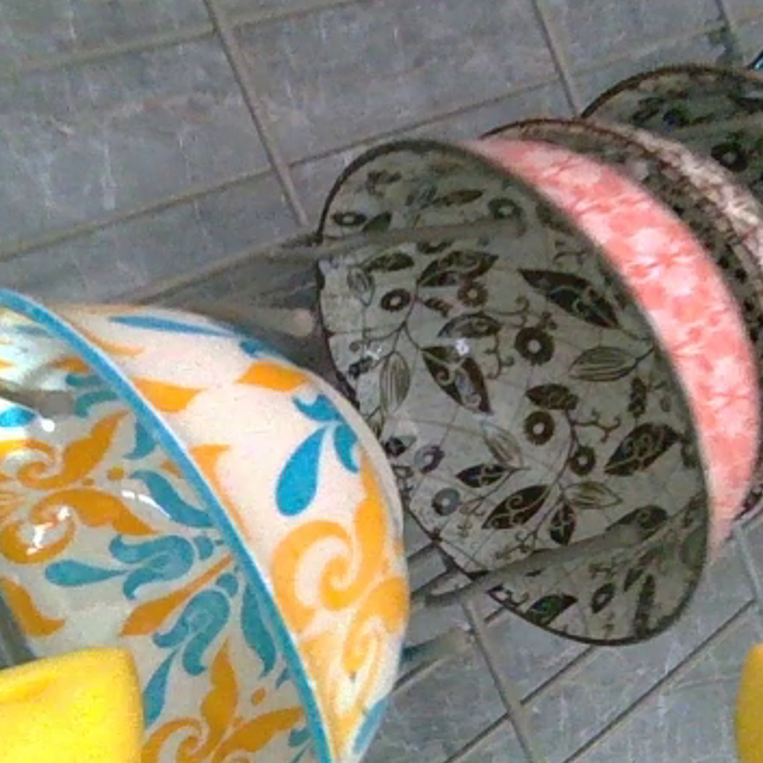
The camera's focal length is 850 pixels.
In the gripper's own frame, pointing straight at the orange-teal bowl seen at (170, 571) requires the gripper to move down.
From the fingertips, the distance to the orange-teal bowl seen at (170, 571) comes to 0.134 m.
